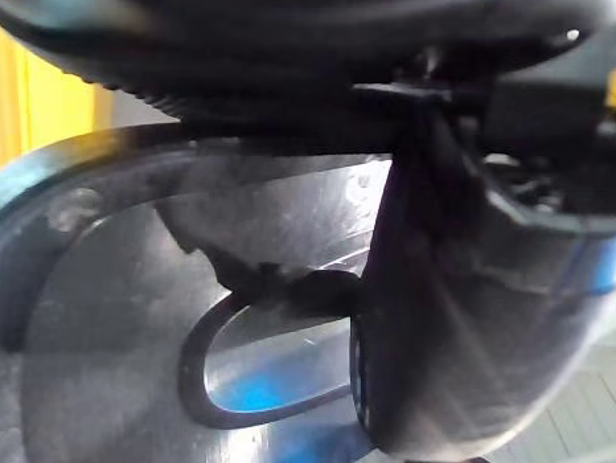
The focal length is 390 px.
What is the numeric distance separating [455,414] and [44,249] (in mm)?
80

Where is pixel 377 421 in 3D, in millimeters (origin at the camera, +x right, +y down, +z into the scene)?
(15, 41, 87)

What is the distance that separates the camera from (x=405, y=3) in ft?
0.14

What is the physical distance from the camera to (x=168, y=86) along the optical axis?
0.195 feet

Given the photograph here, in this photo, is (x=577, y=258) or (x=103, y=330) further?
(x=103, y=330)

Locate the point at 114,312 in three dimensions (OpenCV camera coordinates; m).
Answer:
(-0.041, 0.018, 0.084)

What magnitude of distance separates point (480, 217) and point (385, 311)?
3.1 centimetres

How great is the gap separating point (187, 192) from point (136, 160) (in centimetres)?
1.2

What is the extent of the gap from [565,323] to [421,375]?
0.03m

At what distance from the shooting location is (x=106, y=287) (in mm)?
80

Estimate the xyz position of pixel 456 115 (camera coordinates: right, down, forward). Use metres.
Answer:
(0.021, -0.016, 0.055)

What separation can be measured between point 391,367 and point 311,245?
33mm

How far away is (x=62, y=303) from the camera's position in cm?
7.7

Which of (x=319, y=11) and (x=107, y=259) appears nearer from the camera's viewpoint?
(x=319, y=11)

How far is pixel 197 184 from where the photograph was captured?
0.249 feet

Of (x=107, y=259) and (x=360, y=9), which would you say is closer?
(x=360, y=9)

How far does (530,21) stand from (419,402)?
6.4 cm

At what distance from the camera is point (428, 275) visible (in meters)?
0.06

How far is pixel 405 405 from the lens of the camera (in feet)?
0.26

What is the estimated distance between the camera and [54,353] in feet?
0.26

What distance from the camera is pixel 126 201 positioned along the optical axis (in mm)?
72
